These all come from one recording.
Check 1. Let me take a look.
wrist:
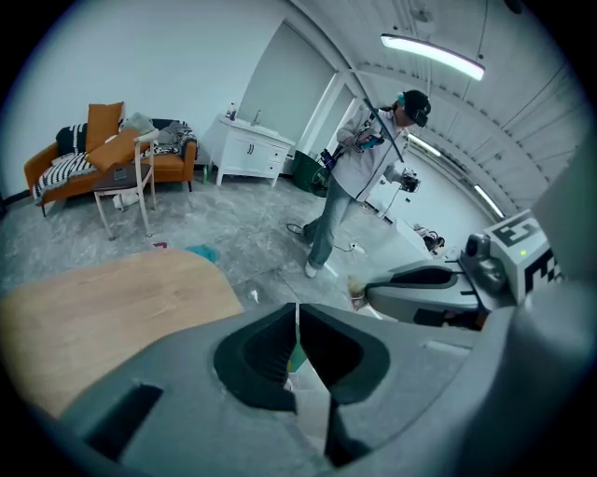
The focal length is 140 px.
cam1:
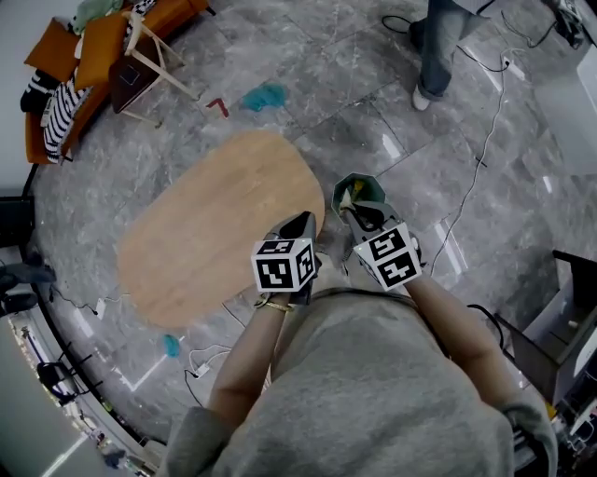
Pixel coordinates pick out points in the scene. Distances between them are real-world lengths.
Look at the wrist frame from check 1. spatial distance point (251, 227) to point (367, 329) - 1.36 m
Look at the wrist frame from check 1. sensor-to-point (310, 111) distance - 2.30 m
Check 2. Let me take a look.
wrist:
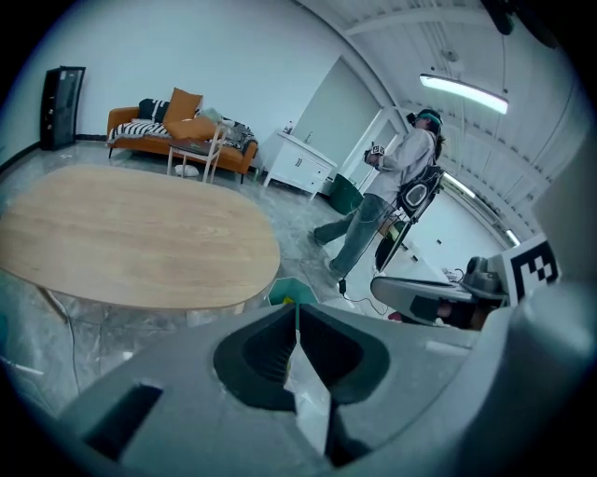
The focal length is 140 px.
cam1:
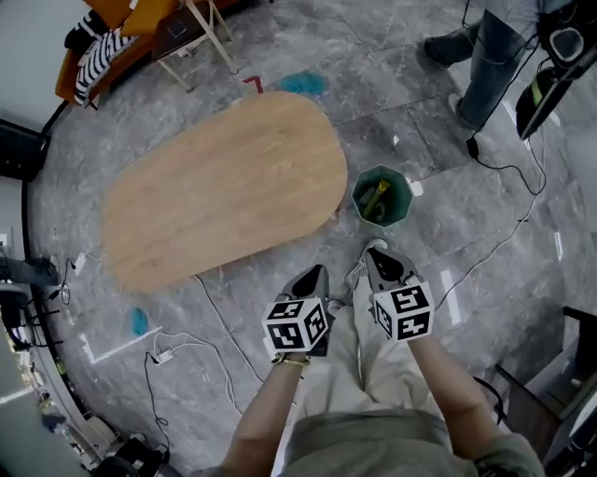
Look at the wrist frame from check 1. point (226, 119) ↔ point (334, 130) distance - 2.87 m
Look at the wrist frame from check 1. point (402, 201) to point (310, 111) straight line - 4.20 m
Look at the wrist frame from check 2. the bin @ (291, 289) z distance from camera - 0.66 m
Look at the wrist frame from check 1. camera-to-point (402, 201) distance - 4.29 m
